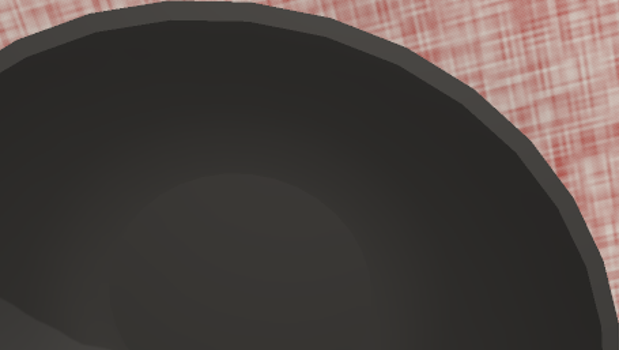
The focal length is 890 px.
Which of these is closer to the viewer: the bowl located at x=219, y=298 or the point at x=342, y=68?

the point at x=342, y=68

Which of these is closer to the viewer: the point at x=295, y=233 or the point at x=585, y=319?

the point at x=585, y=319

Determine whether the point at x=493, y=255 is located at a distance greater than 0.1 metres from the camera.

yes

From where this photo was taken, how far away is the point at x=305, y=105?

approx. 0.177 metres

need distance the bowl located at x=219, y=298 to the point at x=305, y=105

approx. 0.053 metres

Estimate the distance between the camera and the point at x=387, y=307.

approx. 0.202 metres

What distance is the point at x=615, y=273 from the camera at?

approx. 0.203 metres

